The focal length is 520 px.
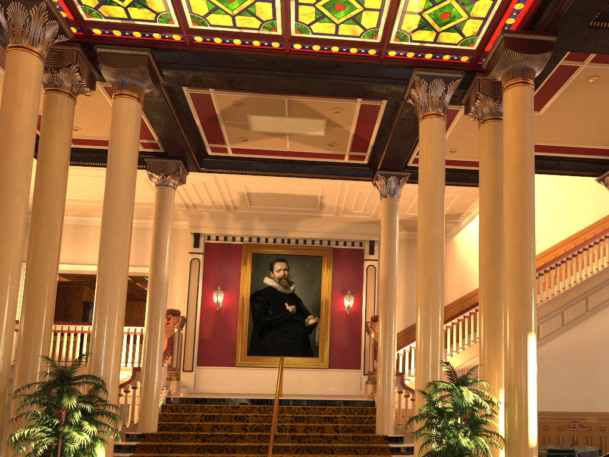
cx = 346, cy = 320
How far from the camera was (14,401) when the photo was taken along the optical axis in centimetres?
590

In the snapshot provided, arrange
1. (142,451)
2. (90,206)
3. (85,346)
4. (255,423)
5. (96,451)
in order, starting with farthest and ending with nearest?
(90,206)
(85,346)
(255,423)
(142,451)
(96,451)

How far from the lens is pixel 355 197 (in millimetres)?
12449

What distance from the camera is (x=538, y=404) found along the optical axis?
1113cm

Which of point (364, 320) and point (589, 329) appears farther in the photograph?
point (364, 320)

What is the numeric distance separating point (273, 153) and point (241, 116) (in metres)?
1.42

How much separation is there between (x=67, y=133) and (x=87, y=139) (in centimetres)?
348

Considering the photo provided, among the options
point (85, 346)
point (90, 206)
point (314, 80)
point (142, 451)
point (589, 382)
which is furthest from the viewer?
point (90, 206)

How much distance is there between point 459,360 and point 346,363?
4160mm

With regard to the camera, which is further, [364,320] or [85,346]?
[364,320]

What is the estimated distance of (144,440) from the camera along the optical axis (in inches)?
352

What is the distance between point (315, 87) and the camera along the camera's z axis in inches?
280

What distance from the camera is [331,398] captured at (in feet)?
36.2

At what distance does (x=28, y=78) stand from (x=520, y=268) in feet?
18.9

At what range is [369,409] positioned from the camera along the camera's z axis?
33.5ft

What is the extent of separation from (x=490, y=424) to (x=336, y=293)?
8.75 metres

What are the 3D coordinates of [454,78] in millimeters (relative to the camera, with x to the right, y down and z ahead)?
(1377, -3139, 6715)

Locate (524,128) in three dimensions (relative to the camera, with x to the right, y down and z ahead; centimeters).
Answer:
(203, -220, 594)

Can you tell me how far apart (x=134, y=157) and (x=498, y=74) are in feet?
15.0

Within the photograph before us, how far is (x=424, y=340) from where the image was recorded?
642cm

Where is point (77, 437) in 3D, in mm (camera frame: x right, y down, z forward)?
(-2538, 1107, 4923)

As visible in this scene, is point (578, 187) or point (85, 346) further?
point (578, 187)

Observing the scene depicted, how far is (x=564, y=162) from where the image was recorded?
988cm
